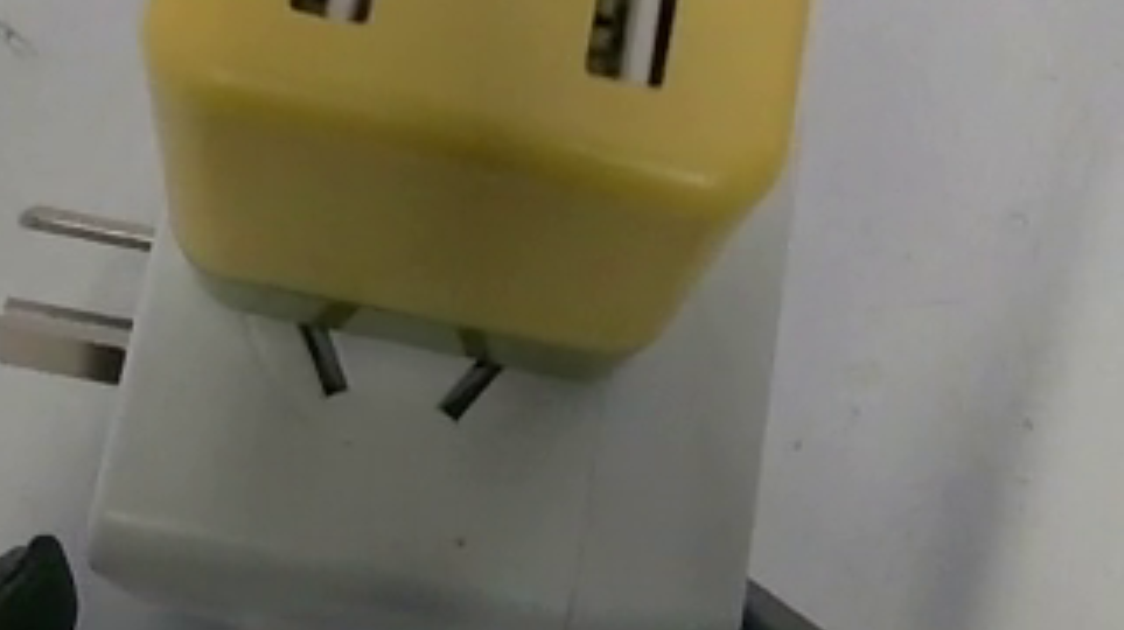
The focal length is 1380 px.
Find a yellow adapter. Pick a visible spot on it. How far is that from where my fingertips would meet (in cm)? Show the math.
Where the fingertips would meet: at (371, 588), depth: about 14.9 cm
Yellow adapter: at (474, 33), depth: about 8.0 cm
Forward = object depth - fingertip depth = 8.0 - 14.9 = -6.9 cm
Right of the fingertips: about 0.9 cm
Down from the fingertips: about -4.1 cm
Distance = sqrt(forward^2 + right^2 + down^2) = sqrt((-6.9)^2 + 0.9^2 + (-4.1)^2) = 8.1 cm
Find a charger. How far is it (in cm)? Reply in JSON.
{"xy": [442, 362], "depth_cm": 12.1}
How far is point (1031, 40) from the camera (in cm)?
20.1
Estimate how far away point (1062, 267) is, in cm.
19.5
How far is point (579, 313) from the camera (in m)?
0.104
